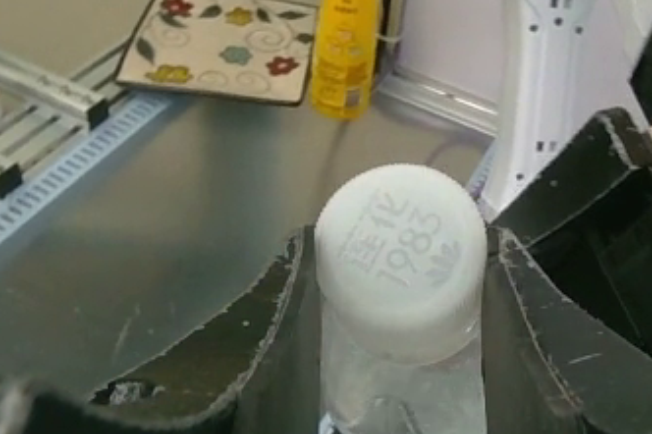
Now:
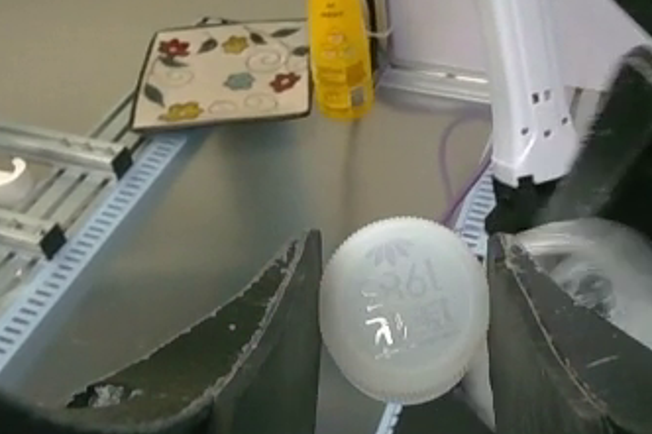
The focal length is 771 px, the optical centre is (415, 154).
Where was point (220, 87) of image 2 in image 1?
[215, 57]
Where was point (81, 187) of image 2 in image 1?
[50, 130]
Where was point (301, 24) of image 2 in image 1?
[311, 11]
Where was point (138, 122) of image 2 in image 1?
[123, 75]
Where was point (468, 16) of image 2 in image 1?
[481, 40]
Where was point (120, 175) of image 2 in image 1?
[93, 126]
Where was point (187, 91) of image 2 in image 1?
[180, 54]
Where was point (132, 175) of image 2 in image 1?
[105, 129]
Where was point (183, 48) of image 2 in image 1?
[186, 8]
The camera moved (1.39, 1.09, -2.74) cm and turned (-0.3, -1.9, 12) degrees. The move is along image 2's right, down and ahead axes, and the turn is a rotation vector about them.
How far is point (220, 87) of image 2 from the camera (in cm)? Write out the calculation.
In image 1: (215, 57)
Lens distortion: small
With the camera's turn undone = (215, 57) rotated by (0.3, 1.9, -12) degrees = (226, 94)
Parallax in y = 94 - 87 = 7 px, too small to triangulate
Depth ≈ 95.4 cm
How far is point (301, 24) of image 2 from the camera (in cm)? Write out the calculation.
In image 1: (311, 11)
Lens distortion: small
With the camera's turn undone = (311, 11) rotated by (0.3, 1.9, -12) degrees = (309, 30)
Parallax in x = 309 - 301 = 8 px, too small to triangulate
Depth ≈ 104.9 cm
